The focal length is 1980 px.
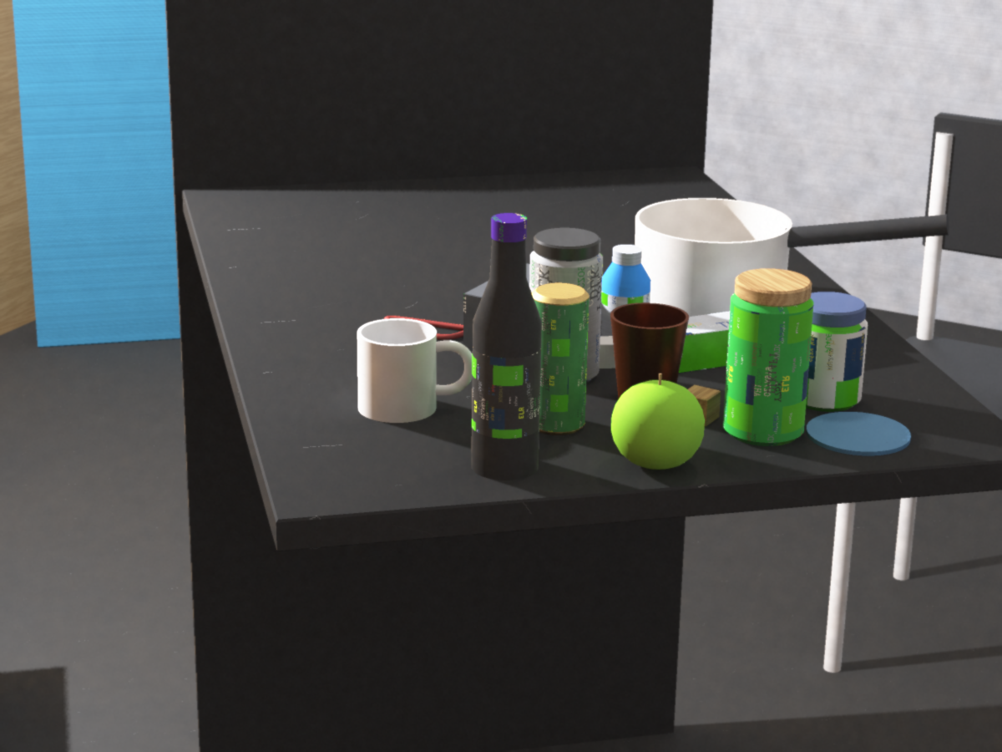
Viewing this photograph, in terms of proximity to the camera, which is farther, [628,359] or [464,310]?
[464,310]

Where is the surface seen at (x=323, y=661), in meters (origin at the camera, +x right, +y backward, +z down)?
(-0.258, -2.886, 0.415)

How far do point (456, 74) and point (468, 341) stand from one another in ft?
2.330

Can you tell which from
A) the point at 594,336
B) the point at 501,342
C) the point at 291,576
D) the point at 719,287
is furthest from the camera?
the point at 291,576

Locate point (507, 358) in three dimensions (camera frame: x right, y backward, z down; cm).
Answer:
(0.5, -170.1, -1.5)

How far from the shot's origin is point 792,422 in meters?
1.816

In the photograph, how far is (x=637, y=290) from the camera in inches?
79.33

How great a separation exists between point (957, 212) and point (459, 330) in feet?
4.835

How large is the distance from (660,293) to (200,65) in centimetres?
75.1

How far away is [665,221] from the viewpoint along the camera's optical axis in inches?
88.06

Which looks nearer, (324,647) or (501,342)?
(501,342)

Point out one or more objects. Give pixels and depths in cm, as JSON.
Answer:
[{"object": "can", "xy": [563, 357], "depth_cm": 180.7}, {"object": "jar", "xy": [836, 352], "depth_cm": 187.6}]

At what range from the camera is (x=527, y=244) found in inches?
94.11

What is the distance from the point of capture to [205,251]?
7.686 ft

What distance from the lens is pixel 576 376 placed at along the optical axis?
5.971ft

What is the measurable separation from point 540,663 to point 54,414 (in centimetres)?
165.1

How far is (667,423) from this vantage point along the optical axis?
5.664ft

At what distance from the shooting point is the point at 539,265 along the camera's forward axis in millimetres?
1918
